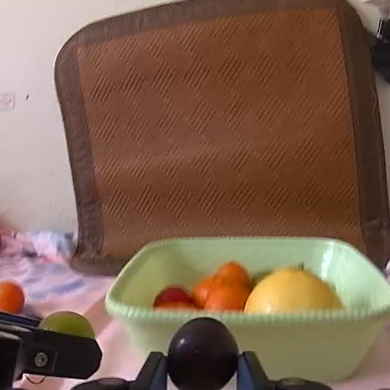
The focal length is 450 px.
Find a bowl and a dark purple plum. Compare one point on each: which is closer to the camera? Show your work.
Bowl: pixel (355, 346), depth ~ 23.8 cm
Dark purple plum: pixel (203, 356), depth ~ 13.6 cm
Depths: 13.6 < 23.8
Closer to the camera: dark purple plum
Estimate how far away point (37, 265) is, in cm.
53.0
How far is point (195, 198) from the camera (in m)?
0.537
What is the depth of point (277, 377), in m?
0.251
